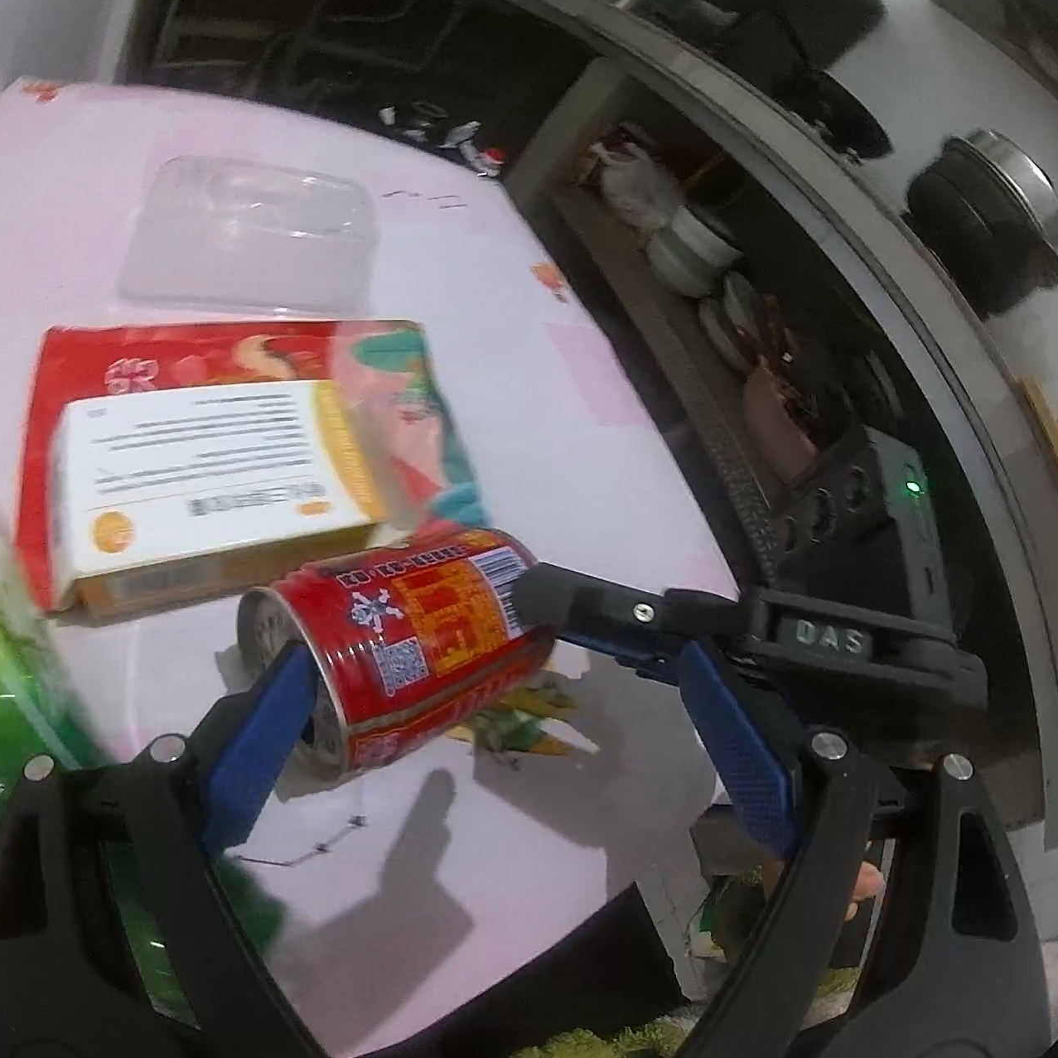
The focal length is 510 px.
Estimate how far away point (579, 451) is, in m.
0.319
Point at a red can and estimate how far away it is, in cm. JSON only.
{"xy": [413, 632], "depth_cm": 12.9}
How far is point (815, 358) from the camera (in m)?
0.824
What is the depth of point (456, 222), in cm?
38.1
